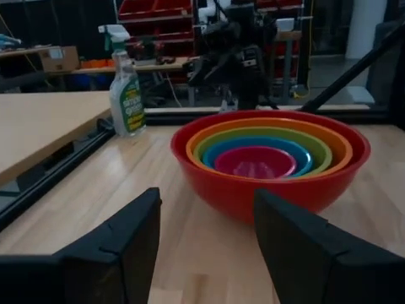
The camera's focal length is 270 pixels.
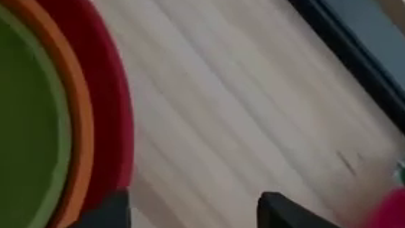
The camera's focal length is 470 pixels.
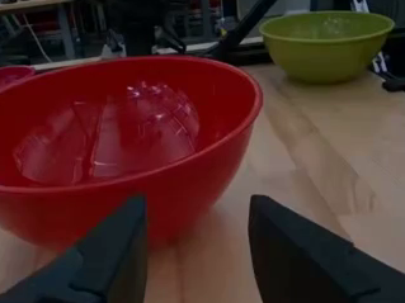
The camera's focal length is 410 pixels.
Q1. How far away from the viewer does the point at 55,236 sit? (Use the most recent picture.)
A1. 261 millimeters

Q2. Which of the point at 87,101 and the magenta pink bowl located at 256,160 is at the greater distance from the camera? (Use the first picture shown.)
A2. the point at 87,101

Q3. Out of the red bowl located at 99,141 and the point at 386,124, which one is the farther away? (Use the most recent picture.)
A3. the point at 386,124

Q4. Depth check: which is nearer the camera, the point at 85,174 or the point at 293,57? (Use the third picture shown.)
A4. the point at 85,174

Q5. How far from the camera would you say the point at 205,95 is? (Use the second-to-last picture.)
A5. 410 millimeters

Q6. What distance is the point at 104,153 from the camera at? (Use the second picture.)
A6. 246 millimeters

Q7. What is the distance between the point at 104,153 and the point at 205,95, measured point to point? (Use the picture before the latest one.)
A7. 177 millimeters

